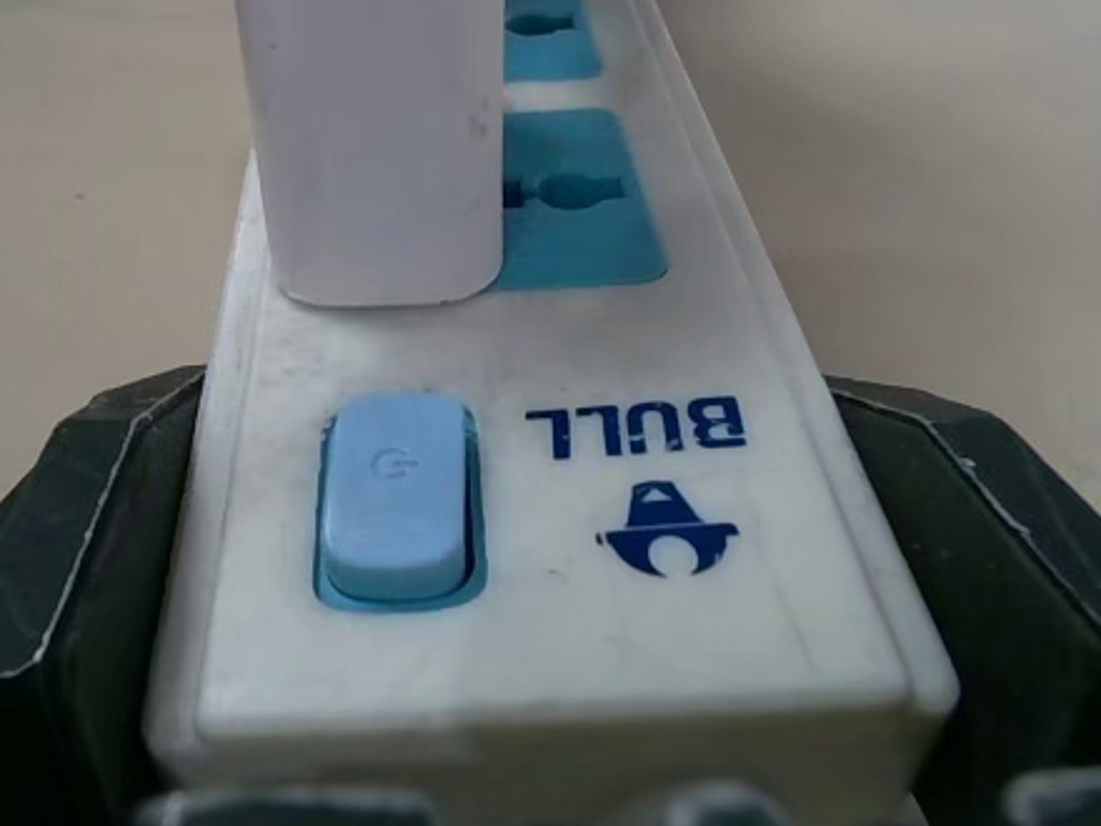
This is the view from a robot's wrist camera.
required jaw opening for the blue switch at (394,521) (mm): 10
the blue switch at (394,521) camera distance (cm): 7.0
